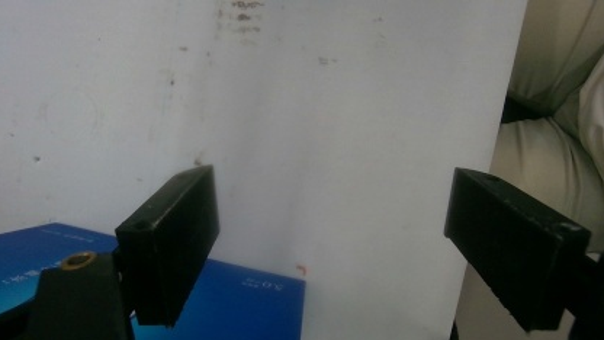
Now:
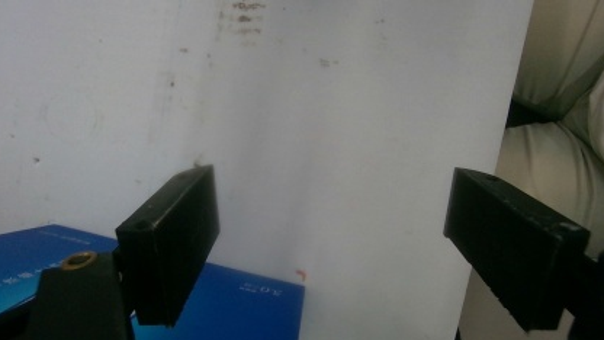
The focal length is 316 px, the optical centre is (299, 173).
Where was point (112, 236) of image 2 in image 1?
[113, 235]
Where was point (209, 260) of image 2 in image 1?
[210, 257]
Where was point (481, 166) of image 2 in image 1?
[477, 164]
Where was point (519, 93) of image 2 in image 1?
[514, 89]
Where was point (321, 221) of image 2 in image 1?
[321, 217]
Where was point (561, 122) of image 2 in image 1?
[551, 118]
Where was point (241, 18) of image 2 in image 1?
[240, 16]
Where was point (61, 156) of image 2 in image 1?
[61, 154]
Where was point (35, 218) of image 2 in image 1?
[36, 217]
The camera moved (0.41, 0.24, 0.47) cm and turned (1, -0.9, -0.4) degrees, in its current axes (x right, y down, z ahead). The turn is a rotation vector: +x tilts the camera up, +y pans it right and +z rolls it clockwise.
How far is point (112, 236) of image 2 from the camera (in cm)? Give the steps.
In image 1: (113, 235)
Lens distortion: small
Without the rotation = (113, 235) rotated by (-1, 0.9, 0.4) degrees = (119, 239)
Disparity in x = 119 − 112 = 7 px, too small to triangulate
Depth ≈ 28.9 cm
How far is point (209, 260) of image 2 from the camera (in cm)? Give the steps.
In image 1: (210, 257)
Lens distortion: small
Without the rotation = (210, 257) rotated by (-1, 0.9, 0.4) degrees = (214, 262)
Disparity in x = 214 − 209 = 5 px, too small to triangulate
Depth ≈ 28.4 cm
